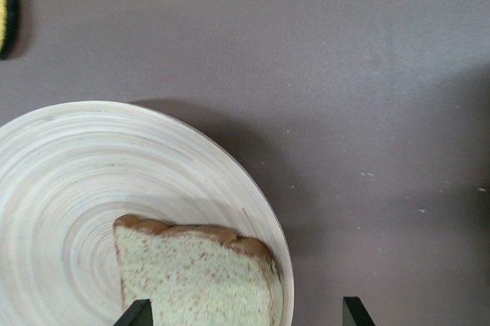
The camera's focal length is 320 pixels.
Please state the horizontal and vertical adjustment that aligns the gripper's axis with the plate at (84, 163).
141 mm left, 66 mm up
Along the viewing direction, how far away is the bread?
Around 260 mm
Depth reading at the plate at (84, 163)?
Around 266 mm
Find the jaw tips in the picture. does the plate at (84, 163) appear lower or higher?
Higher
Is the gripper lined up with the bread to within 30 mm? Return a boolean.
False
